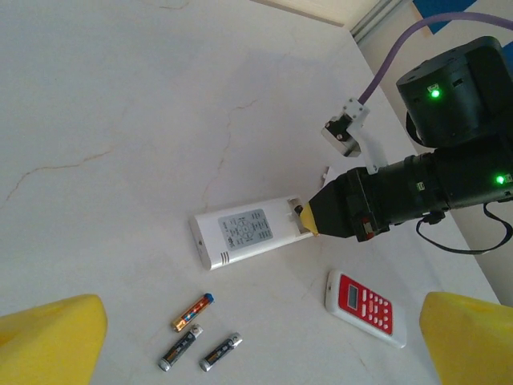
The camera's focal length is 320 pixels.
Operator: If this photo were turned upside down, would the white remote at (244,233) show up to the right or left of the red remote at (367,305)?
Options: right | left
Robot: right
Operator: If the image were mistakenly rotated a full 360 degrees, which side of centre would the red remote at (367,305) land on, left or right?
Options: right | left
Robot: right
